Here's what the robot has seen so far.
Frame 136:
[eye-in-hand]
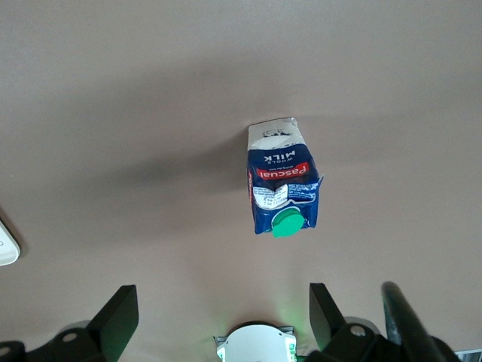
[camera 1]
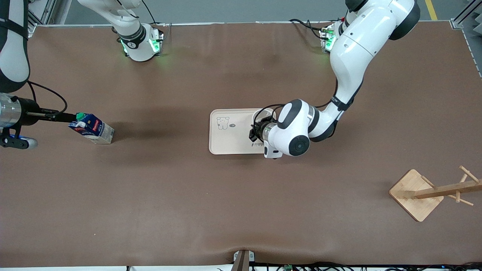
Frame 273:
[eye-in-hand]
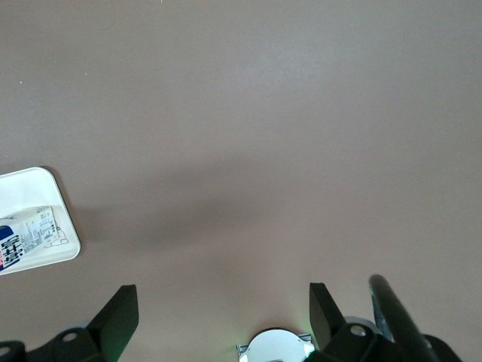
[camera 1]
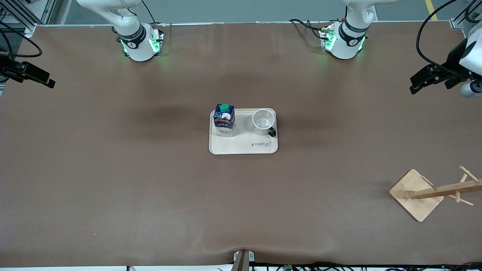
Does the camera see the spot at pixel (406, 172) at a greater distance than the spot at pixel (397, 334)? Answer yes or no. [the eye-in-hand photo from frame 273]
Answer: yes
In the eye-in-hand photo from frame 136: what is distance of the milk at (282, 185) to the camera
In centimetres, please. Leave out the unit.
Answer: 28.1
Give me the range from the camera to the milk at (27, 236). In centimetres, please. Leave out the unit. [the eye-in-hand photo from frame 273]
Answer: 56.4
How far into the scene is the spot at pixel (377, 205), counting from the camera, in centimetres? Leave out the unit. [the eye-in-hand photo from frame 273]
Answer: 63.3
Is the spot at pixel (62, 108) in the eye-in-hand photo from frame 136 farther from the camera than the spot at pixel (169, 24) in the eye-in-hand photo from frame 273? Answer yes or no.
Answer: no
